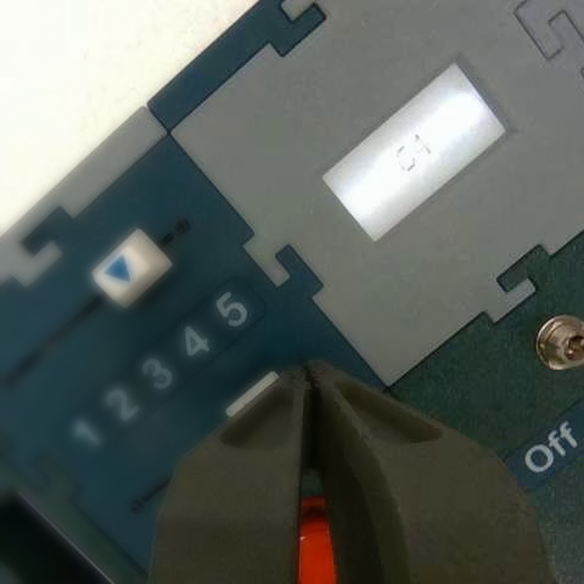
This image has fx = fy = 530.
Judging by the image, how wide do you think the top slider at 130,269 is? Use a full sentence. The estimated width of the top slider at 130,269 is 19 mm.
